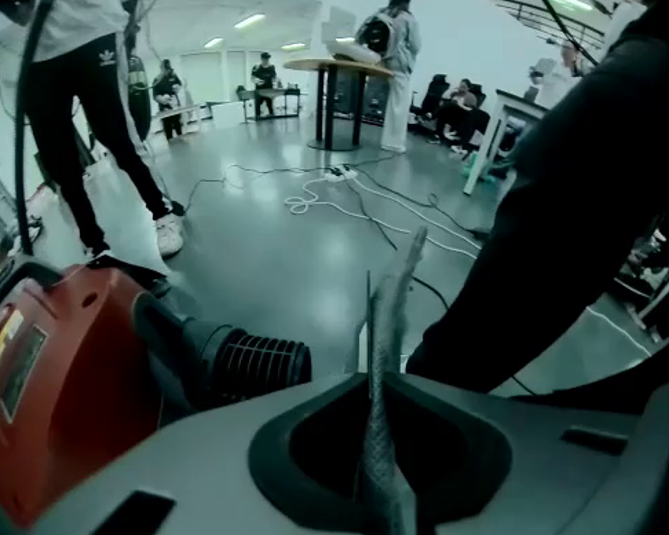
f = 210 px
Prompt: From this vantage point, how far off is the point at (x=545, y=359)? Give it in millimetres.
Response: Approximately 459 mm.

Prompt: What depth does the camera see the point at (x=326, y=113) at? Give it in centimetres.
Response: Close to 172.5 cm.

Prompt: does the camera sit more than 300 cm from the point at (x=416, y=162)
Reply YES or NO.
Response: NO

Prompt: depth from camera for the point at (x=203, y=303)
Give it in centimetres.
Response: 62.6 cm.

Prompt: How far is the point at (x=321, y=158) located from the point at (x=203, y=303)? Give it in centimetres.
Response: ~146.4 cm

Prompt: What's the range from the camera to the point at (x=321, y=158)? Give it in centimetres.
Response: The camera is 164.5 cm from the point at (x=321, y=158).

